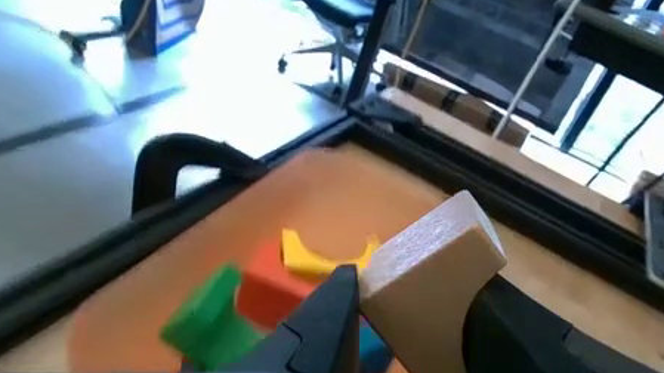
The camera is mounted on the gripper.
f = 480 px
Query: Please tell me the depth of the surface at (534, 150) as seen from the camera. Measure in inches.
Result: 111.2 inches
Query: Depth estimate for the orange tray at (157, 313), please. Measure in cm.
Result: 19.3 centimeters
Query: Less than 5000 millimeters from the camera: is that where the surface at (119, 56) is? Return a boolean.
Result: True
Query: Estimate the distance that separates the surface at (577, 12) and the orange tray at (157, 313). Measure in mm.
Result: 735 millimeters
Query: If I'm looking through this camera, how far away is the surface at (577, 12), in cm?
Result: 70.1 centimeters
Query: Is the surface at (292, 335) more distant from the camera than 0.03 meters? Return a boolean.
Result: True
